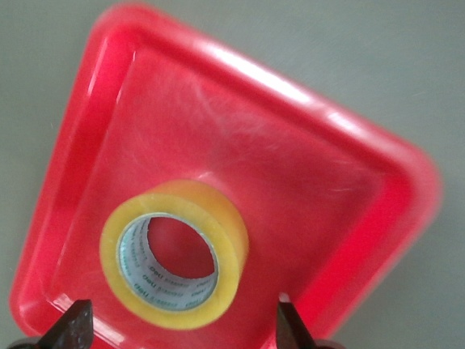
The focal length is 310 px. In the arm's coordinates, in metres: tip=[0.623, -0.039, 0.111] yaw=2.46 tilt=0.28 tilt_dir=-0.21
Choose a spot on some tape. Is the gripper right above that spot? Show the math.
Tape: pixel (172, 301)
Where the gripper would land: (214, 259)
Offset right in the image ~ -0.039 m
Offset up in the image ~ -0.050 m
Image right, in the arm's axes = (cos(yaw), sin(yaw)) = (cos(2.46), sin(2.46)) = (-0.777, 0.630)
Image up, in the arm's axes = (-sin(yaw), cos(yaw)) = (-0.630, -0.777)
Move = offset right * image right + offset up * image up = -0.039 * (-0.777, 0.630) + (-0.050) * (-0.630, -0.777) = (0.062, 0.014) m
Target = tip + move = (0.623, -0.039) + (0.062, 0.014) = (0.685, -0.025) m
Length of the move = sqrt(0.062**2 + 0.014**2) = 0.064 m
Lined up (within 0.02 m)? 0.064 >= 0.02, so no
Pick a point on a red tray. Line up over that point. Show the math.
Red tray: pixel (332, 194)
Where the gripper would land: (214, 259)
Offset right in the image ~ 0.082 m
Offset up in the image ~ 0.039 m
Image right, in the arm's axes = (cos(yaw), sin(yaw)) = (cos(2.46), sin(2.46)) = (-0.777, 0.630)
Image up, in the arm's axes = (-sin(yaw), cos(yaw)) = (-0.630, -0.777)
Move = offset right * image right + offset up * image up = 0.082 * (-0.777, 0.630) + 0.039 * (-0.630, -0.777) = (-0.088, 0.021) m
Target = tip + move = (0.623, -0.039) + (-0.088, 0.021) = (0.535, -0.018) m
Length of the move = sqrt((-0.088)**2 + 0.021**2) = 0.090 m
Lined up already (within 0.02 m)? 0.090 >= 0.02, so no
